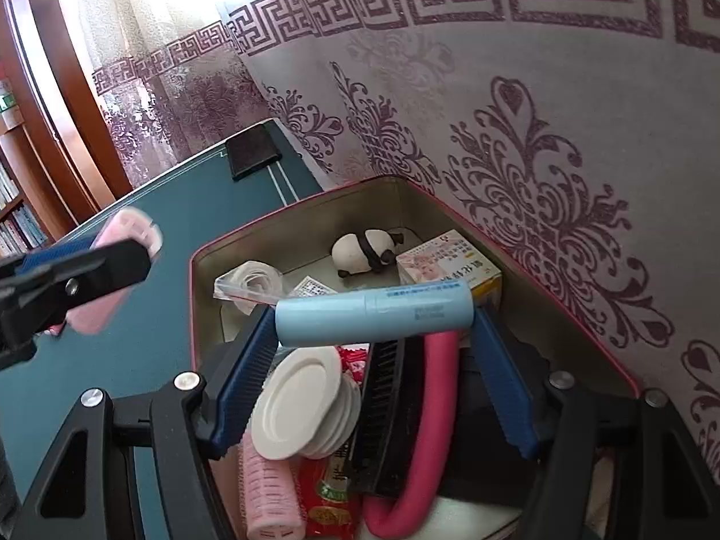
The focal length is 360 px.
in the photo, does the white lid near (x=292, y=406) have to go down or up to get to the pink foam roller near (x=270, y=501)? down
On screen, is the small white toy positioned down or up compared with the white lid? up
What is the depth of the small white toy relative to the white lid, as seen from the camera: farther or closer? farther
